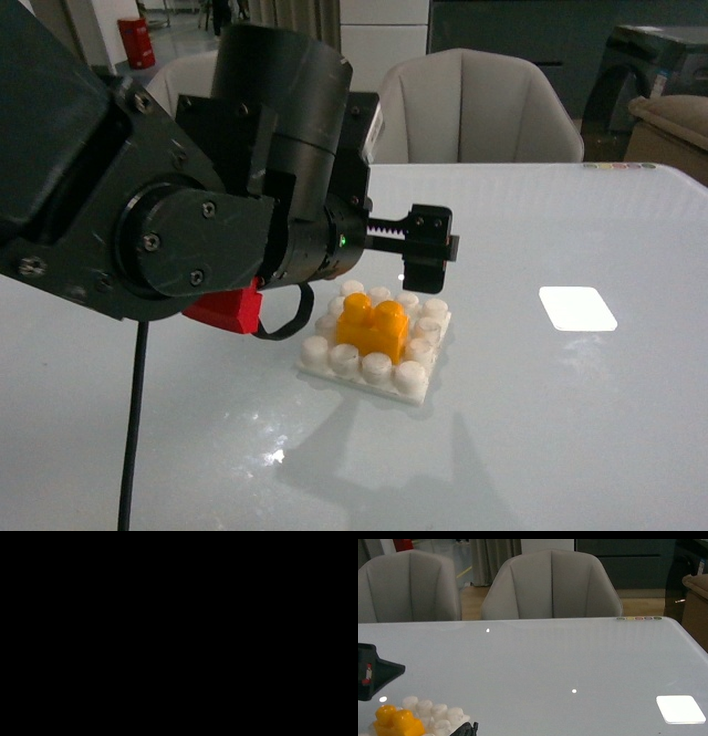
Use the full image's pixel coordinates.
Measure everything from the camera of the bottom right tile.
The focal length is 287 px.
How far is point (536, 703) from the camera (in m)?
0.532
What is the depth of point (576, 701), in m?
0.532
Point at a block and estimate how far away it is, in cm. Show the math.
Location: (397, 725)
Endpoints: (375, 720), (422, 734)
Size in the image = sqrt((422 - 375)^2 + (734 - 720)^2) = 49 px
Real size ≈ 6.7 cm
Depth = focal length * real size / size in the image = 287 * 6.7 / 49 = 39.2 cm
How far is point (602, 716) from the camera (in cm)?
49.6
